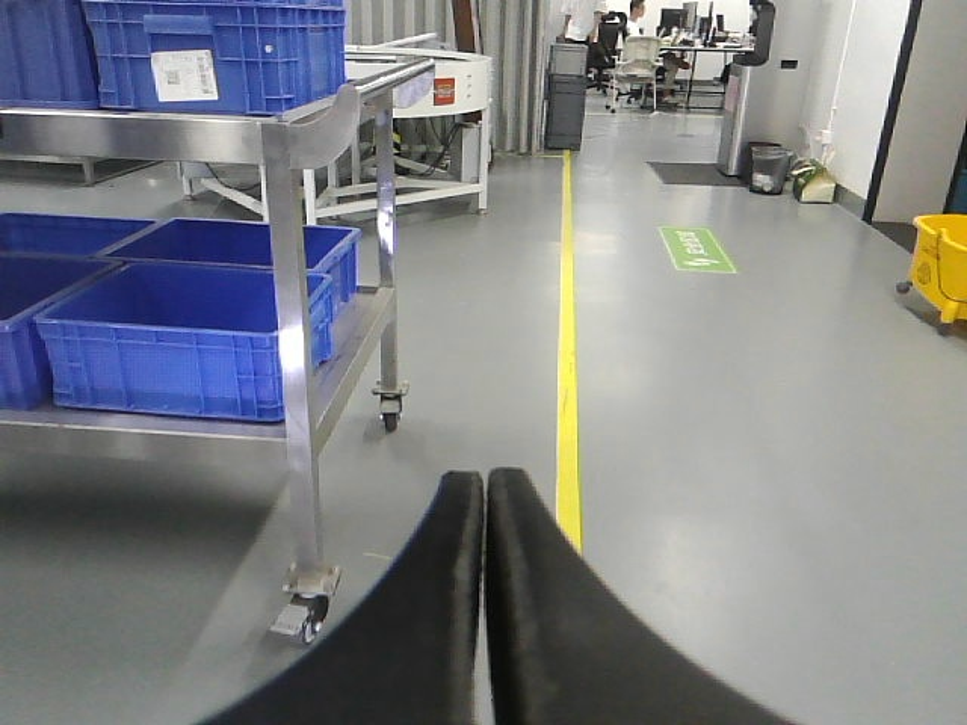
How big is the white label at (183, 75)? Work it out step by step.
Real size ≈ 9.6 cm
Endpoints: (155, 77), (215, 74)
Apparent size = √((215 - 155)² + (77 - 74)²) = 60 px
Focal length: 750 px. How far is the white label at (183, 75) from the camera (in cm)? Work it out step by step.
Distance from the camera = focal length × real size / apparent size = 750 × 9.6 / 60 = 120.0 cm
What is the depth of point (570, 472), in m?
1.850
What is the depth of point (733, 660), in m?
1.327
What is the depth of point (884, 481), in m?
1.786
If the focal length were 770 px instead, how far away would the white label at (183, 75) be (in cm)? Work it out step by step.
Distance from the camera = focal length × real size / apparent size = 770 × 9.6 / 60 = 123.2 cm
